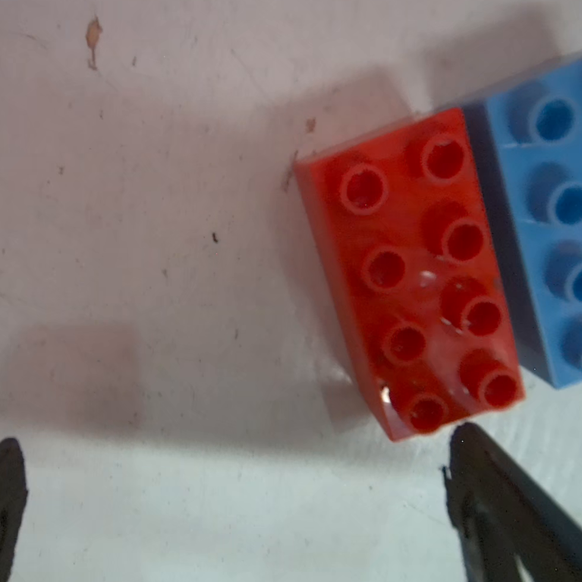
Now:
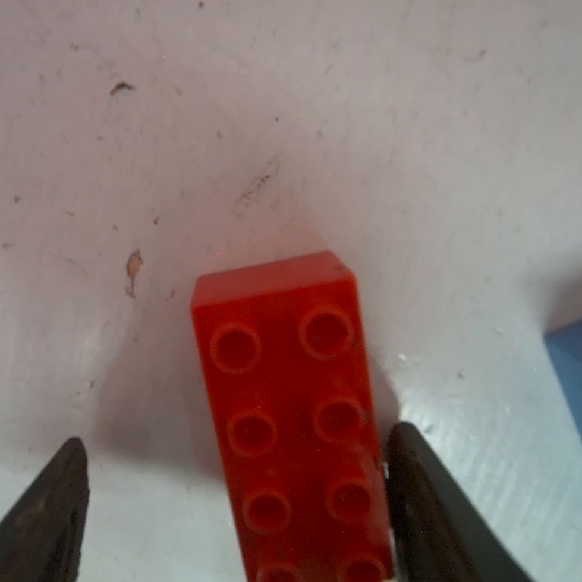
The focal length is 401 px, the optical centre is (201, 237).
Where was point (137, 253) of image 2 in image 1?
[95, 21]
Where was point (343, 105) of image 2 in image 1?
out of view
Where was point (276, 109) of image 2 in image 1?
out of view
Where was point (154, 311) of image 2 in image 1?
[117, 83]
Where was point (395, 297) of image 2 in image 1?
[347, 40]
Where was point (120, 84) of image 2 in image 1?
out of view
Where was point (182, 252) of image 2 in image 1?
[140, 16]
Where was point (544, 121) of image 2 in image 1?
out of view
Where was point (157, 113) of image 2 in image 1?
out of view
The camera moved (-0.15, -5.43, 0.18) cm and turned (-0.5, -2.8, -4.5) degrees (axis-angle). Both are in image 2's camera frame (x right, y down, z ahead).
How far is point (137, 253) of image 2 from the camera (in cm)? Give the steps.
Match in image 1: (95, 21)
Lens distortion: small, but non-square pixels can throw off triangulation
Estimated depth ≈ 9.5 cm
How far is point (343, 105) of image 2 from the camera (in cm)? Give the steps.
Match in image 1: out of view, so can't triangulate
Estimated depth ≈ 8.4 cm
